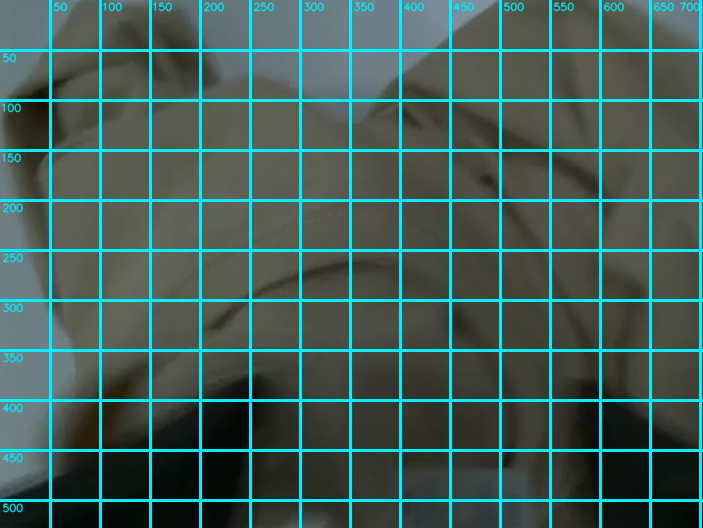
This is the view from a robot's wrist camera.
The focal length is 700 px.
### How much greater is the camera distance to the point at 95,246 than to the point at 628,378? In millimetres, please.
35 mm.

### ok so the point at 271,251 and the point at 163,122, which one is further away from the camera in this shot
The point at 163,122.

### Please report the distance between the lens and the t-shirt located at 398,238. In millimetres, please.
171 mm.

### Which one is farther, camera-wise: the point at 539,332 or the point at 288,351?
The point at 539,332.

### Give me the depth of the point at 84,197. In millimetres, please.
226 mm.

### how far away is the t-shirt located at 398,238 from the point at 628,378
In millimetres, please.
81 mm.

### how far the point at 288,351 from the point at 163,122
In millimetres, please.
100 mm.

